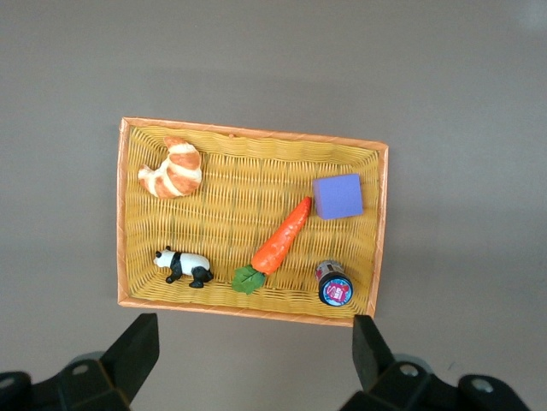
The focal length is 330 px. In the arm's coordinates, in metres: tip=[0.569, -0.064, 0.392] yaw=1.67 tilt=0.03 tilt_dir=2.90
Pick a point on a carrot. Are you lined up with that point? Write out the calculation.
Carrot: at (270, 254)
Spot straight below the gripper: (268, 232)
Gap right in the picture ≈ 0.003 m
Gap up in the picture ≈ -0.030 m
Picture right, in the arm's axes = (cos(yaw), sin(yaw)) = (cos(1.67), sin(1.67)) = (-0.099, 0.995)
Picture up, in the arm's axes = (-sin(yaw), cos(yaw)) = (-0.995, -0.099)
Move = gap right × picture right + gap up × picture up = 0.003 × (-0.099, 0.995) + (-0.030) × (-0.995, -0.099) = (0.030, 0.006) m
New position = tip + move = (0.569, -0.064) + (0.030, 0.006) = (0.599, -0.058) m
Length of the move = √(0.030² + 0.006²) = 0.031 m
Lined up (within 0.02 m)? 0.031 ≥ 0.02, so no
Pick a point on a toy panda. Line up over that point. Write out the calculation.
Toy panda: at (189, 265)
Spot straight below the gripper: (268, 232)
Gap right in the picture ≈ -0.126 m
Gap up in the picture ≈ -0.046 m
Picture right, in the arm's axes = (cos(yaw), sin(yaw)) = (cos(1.67), sin(1.67)) = (-0.099, 0.995)
Picture up, in the arm's axes = (-sin(yaw), cos(yaw)) = (-0.995, -0.099)
Move = gap right × picture right + gap up × picture up = -0.126 × (-0.099, 0.995) + (-0.046) × (-0.995, -0.099) = (0.058, -0.121) m
New position = tip + move = (0.569, -0.064) + (0.058, -0.121) = (0.627, -0.185) m
Length of the move = √(0.058² + (-0.121)²) = 0.134 m
Lined up to begin with (within 0.02 m)? 0.134 ≥ 0.02, so no
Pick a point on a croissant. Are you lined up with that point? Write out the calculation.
Croissant: at (177, 177)
Spot straight below the gripper: (268, 232)
Gap right in the picture ≈ -0.134 m
Gap up in the picture ≈ 0.092 m
Picture right, in the arm's axes = (cos(yaw), sin(yaw)) = (cos(1.67), sin(1.67)) = (-0.099, 0.995)
Picture up, in the arm's axes = (-sin(yaw), cos(yaw)) = (-0.995, -0.099)
Move = gap right × picture right + gap up × picture up = -0.134 × (-0.099, 0.995) + 0.092 × (-0.995, -0.099) = (-0.078, -0.142) m
New position = tip + move = (0.569, -0.064) + (-0.078, -0.142) = (0.491, -0.206) m
Length of the move = √((-0.078)² + (-0.142)²) = 0.162 m
Lined up (within 0.02 m)? 0.162 ≥ 0.02, so no
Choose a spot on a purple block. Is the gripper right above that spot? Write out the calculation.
Purple block: at (338, 199)
Spot straight below the gripper: (268, 232)
Gap right in the picture ≈ 0.105 m
Gap up in the picture ≈ 0.056 m
Picture right, in the arm's axes = (cos(yaw), sin(yaw)) = (cos(1.67), sin(1.67)) = (-0.099, 0.995)
Picture up, in the arm's axes = (-sin(yaw), cos(yaw)) = (-0.995, -0.099)
Move = gap right × picture right + gap up × picture up = 0.105 × (-0.099, 0.995) + 0.056 × (-0.995, -0.099) = (-0.066, 0.099) m
New position = tip + move = (0.569, -0.064) + (-0.066, 0.099) = (0.503, 0.035) m
Length of the move = √((-0.066)² + 0.099²) = 0.119 m
Lined up (within 0.02 m)? 0.119 ≥ 0.02, so no
